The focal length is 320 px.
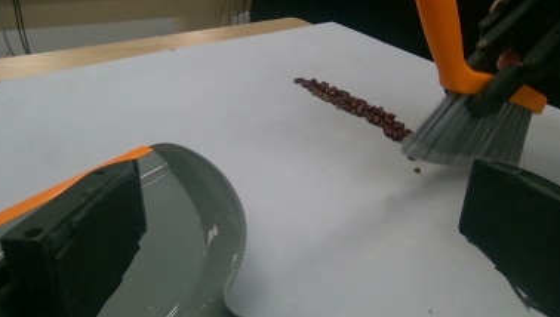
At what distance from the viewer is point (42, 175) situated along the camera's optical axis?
224 mm

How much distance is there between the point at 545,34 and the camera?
0.767 feet

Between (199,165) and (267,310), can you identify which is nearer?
(267,310)

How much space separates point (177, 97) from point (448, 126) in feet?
0.85

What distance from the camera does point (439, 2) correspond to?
203 millimetres

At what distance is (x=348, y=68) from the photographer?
0.50m

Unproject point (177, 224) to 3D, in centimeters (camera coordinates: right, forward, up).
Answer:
(-6.9, 21.1, -4.4)

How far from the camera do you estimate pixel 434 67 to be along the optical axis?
0.57 metres

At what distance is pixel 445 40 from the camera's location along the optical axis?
219mm

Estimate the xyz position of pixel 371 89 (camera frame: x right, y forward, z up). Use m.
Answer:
(0.125, 0.448, 0.095)

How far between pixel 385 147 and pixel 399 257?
0.14 meters

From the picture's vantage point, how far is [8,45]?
119.1 centimetres

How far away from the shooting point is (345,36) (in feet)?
2.08

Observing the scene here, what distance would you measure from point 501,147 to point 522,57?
0.07m

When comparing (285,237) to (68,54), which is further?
(68,54)

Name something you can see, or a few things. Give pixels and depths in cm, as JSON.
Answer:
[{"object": "white table", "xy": [177, 82], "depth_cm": 36.9}, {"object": "brush", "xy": [465, 126], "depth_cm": 25.9}, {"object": "grey dustpan", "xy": [182, 268], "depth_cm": 18.8}]

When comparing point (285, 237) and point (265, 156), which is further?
point (265, 156)

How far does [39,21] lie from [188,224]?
57.18 inches
